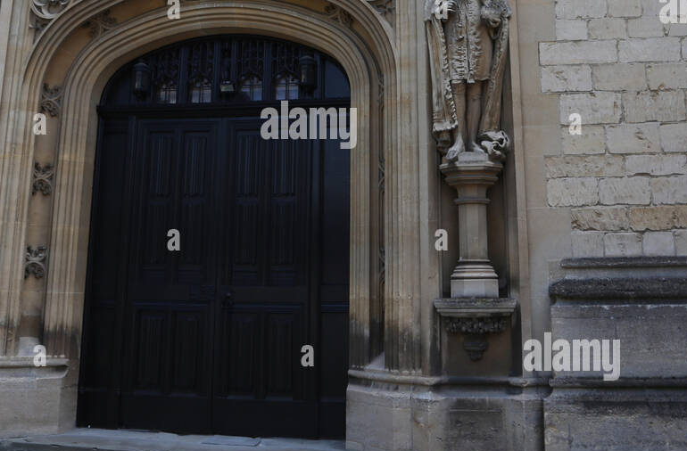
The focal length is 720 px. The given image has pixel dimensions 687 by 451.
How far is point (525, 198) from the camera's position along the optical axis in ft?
21.2

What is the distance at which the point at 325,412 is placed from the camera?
7.19 m

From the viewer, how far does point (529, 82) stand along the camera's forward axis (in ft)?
21.6

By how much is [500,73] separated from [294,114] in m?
2.24

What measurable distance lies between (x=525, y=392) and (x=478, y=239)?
133cm

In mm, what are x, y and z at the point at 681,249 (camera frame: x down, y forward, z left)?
(190, 6292, -2875)

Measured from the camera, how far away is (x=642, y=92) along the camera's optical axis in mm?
6480

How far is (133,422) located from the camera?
7459mm

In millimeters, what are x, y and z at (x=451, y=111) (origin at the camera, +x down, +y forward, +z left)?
(-1026, 6410, -969)

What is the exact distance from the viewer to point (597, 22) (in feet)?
21.7

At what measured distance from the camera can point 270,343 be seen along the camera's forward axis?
24.0 ft

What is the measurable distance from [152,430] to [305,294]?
2103mm

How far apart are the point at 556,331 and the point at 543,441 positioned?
0.89m

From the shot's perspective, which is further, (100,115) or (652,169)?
(100,115)

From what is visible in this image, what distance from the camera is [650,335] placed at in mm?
6016

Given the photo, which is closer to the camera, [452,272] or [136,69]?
[452,272]

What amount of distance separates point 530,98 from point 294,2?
8.72 feet

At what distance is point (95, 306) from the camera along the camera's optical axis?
7.62 metres

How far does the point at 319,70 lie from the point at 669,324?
412cm

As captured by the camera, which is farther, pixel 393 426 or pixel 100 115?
pixel 100 115

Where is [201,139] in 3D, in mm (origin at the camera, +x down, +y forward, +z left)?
(-938, 7667, 1551)
